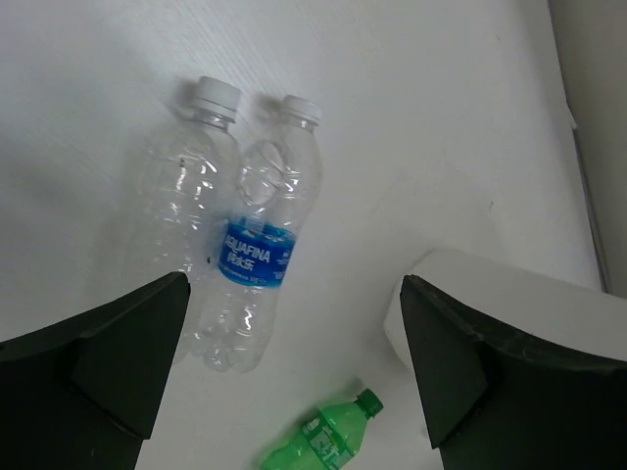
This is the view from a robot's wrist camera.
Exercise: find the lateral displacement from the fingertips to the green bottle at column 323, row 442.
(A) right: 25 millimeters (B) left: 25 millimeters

(A) right: 25 millimeters

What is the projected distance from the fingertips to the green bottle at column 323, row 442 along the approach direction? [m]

0.011 meters

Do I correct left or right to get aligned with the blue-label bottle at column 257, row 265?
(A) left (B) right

(A) left

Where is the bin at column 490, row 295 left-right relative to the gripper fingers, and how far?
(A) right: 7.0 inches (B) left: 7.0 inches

(A) right: 7.0 inches

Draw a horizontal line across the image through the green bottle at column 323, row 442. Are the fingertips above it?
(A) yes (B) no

(A) yes

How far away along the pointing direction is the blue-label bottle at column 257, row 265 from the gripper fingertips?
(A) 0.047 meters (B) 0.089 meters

(B) 0.089 meters

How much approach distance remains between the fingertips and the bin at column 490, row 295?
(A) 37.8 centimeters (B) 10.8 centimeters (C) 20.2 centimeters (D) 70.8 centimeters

(B) 10.8 centimeters

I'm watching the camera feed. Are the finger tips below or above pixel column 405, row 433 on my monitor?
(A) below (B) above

(B) above

